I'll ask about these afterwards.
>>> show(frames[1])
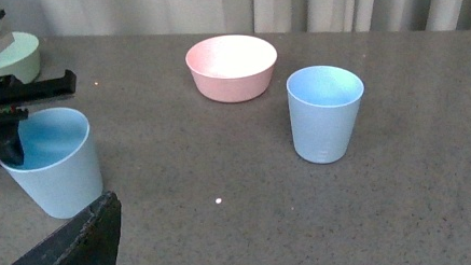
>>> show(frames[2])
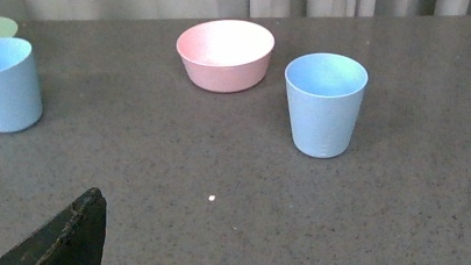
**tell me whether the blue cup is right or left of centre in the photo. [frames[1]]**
Right.

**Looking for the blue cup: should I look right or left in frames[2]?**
Right.

